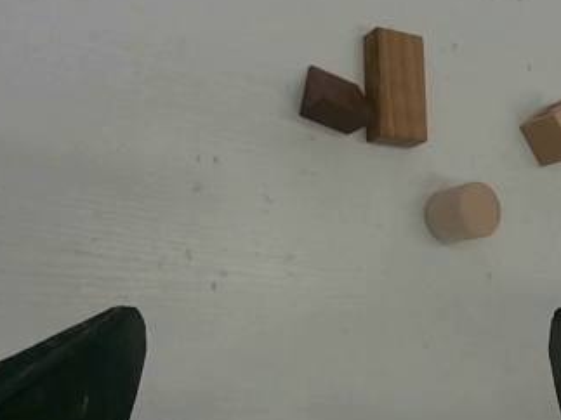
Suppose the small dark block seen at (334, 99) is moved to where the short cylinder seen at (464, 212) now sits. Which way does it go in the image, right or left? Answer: right
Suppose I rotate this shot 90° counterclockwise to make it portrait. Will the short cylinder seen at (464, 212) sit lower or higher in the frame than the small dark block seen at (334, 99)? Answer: higher
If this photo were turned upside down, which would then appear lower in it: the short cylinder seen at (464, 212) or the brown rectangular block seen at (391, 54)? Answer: the brown rectangular block
